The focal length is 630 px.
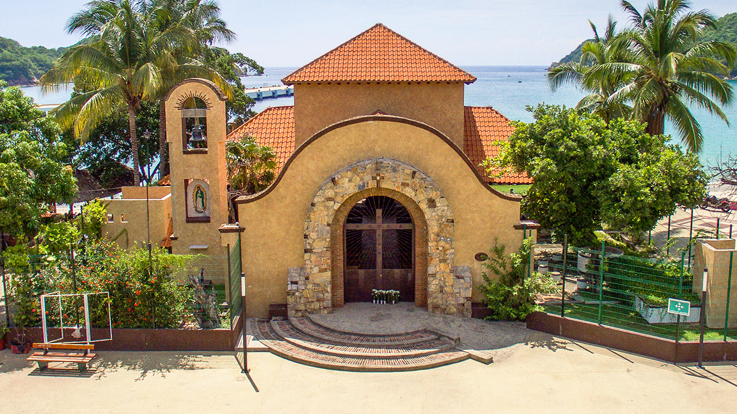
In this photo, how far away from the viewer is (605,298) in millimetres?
17309

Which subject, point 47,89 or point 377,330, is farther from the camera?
point 47,89

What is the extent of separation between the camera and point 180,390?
13.8m

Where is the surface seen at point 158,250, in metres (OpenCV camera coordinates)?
(-5.30, 1.08, 16.15)

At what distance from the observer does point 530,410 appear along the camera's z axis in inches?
504

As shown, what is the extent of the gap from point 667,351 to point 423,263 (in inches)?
251

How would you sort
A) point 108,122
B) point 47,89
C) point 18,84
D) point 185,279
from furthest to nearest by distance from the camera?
point 18,84 → point 108,122 → point 47,89 → point 185,279

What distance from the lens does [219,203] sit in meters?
18.8

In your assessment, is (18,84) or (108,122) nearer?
(108,122)

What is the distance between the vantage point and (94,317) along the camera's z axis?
15.9 meters

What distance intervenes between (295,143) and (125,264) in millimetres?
9023

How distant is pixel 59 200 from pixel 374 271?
360 inches

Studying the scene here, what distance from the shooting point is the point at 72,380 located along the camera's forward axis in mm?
14425

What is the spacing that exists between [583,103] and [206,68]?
56.9 ft

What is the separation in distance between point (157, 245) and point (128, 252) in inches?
40.0

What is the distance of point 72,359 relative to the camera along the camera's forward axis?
14846mm

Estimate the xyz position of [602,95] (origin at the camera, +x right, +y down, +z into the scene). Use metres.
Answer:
(10.86, -5.19, 28.84)

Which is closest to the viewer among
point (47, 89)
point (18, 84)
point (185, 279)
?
point (185, 279)

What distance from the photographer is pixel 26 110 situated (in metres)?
17.9

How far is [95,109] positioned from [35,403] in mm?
14395

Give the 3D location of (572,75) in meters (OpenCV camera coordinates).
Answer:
(11.14, -7.19, 33.86)

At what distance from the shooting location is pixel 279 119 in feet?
82.5

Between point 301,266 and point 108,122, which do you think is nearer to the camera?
point 301,266
